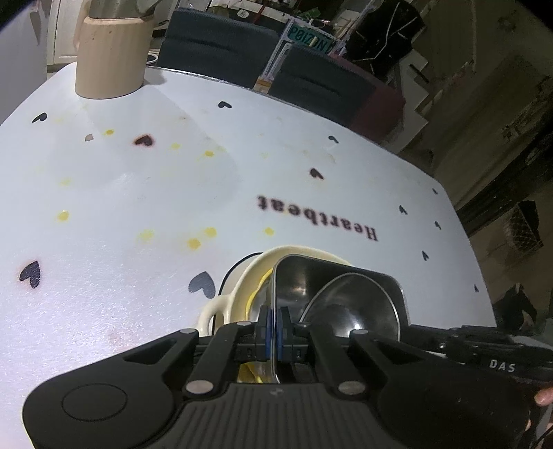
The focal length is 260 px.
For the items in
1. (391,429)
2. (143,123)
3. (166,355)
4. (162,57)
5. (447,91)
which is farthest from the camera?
(447,91)

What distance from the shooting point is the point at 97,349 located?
0.582ft

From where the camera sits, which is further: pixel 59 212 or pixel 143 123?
pixel 143 123

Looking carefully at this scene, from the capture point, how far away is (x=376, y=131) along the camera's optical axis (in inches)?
76.33

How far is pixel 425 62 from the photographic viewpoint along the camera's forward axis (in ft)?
4.63

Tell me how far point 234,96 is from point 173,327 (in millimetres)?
465

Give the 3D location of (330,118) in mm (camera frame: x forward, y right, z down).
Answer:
(943, 222, -557)

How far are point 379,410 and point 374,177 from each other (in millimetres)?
561

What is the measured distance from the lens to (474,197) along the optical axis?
2066mm

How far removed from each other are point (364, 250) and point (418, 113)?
232.1cm

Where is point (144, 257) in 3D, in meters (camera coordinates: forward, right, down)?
(0.240, -0.135, 0.003)

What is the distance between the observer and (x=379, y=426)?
0.142 feet

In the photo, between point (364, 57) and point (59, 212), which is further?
point (364, 57)

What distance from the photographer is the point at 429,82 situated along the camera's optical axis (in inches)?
62.09

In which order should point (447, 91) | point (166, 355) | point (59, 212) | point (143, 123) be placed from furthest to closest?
point (447, 91) > point (143, 123) > point (59, 212) > point (166, 355)

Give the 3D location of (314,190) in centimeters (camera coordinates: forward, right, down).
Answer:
(40.9, 6.2, -10.4)

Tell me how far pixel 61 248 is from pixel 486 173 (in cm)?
300.4

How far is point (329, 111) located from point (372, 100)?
3.611 ft

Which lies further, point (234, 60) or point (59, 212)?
point (234, 60)

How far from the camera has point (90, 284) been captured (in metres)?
0.20

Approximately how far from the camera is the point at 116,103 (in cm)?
32.2

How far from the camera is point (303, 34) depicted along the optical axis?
4.503 ft

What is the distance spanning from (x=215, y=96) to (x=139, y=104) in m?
0.16
